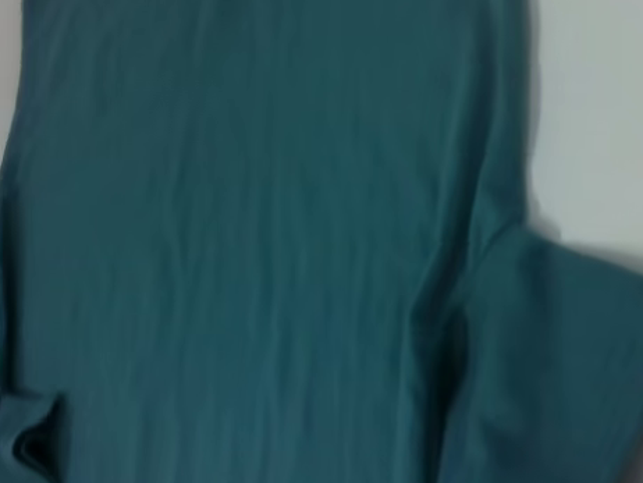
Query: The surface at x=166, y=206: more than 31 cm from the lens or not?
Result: yep
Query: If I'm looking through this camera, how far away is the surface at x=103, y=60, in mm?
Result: The surface at x=103, y=60 lies at roughly 649 mm from the camera.
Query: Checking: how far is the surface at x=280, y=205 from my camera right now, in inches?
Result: The range from the camera to the surface at x=280, y=205 is 17.3 in.
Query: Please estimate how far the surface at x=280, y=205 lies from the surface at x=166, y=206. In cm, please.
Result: Going straight from the surface at x=280, y=205 to the surface at x=166, y=206 covers 11.4 cm.
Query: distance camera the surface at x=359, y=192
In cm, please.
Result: The surface at x=359, y=192 lies at roughly 39.7 cm from the camera.
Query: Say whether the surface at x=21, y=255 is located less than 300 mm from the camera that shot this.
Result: nope
